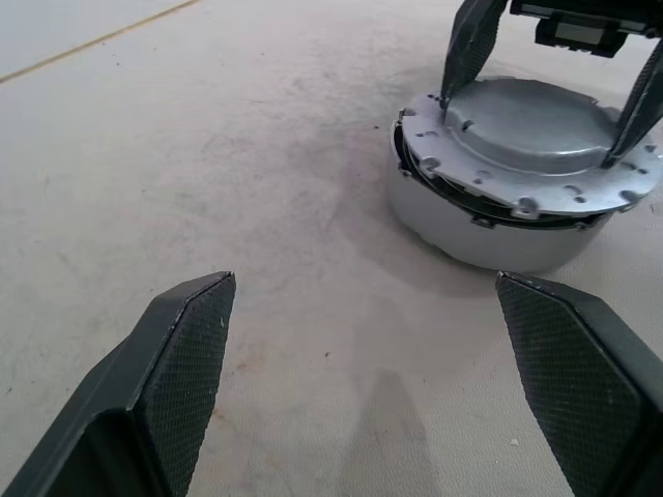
**Question:** the motor housing at pixel 487,228 further than 3.7 inches from cam
Yes or no?
**Answer:** yes

**Question:** What depth does the camera see point 404,358 at? Report lengths in inches. Digits only.
**Answer:** 5.2

**Question:** Camera-to-point 307,468 range? Report lengths in inches. Digits only.
**Answer:** 4.3

**Question:** Along the viewing direction, how far away is point 156,254? Report lengths in inches. Digits only.
**Answer:** 6.2

**Question:** For the log: distance between point 435,443 and the motor housing at pixel 487,228? Report lengths in inches. Digits only.
**Answer:** 2.8

**Question:** Identify the one closer to the camera: point 435,443 or point 40,211.
**Answer:** point 435,443

**Question:** Distance of point 20,200 from the lens? Report lengths in inches. Digits only.
**Answer:** 6.9

**Question:** Give the depth of point 8,80 relative to the camera. Report lengths in inches. Digits only.
**Answer:** 9.6

